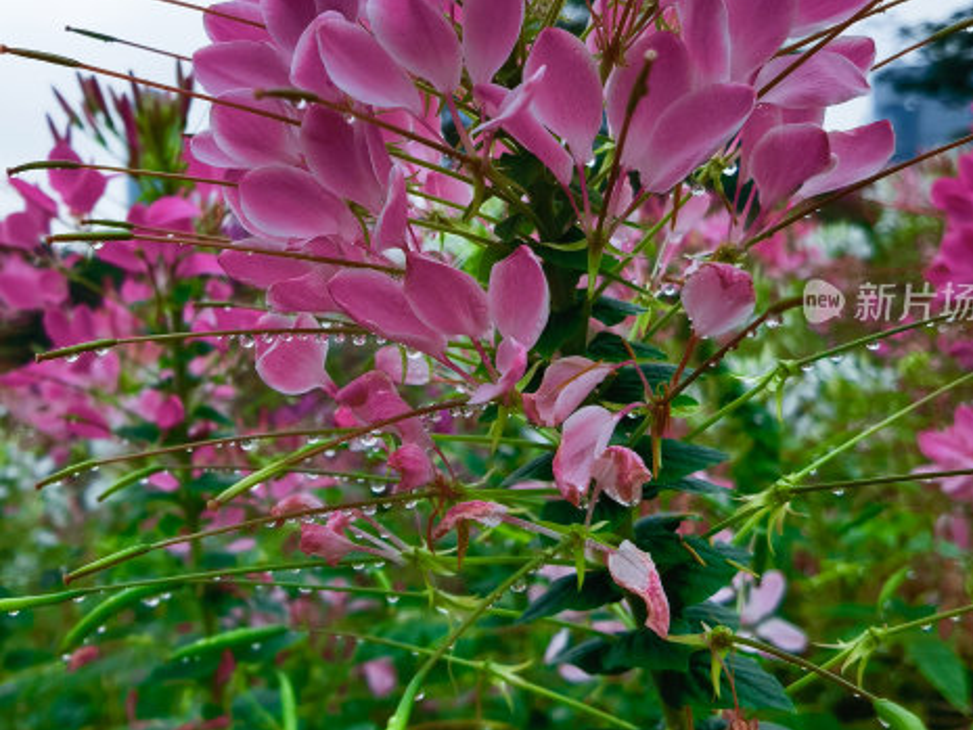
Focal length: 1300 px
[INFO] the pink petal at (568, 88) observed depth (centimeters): 28.5
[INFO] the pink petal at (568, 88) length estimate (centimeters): 3.0
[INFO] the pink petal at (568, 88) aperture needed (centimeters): 1.5
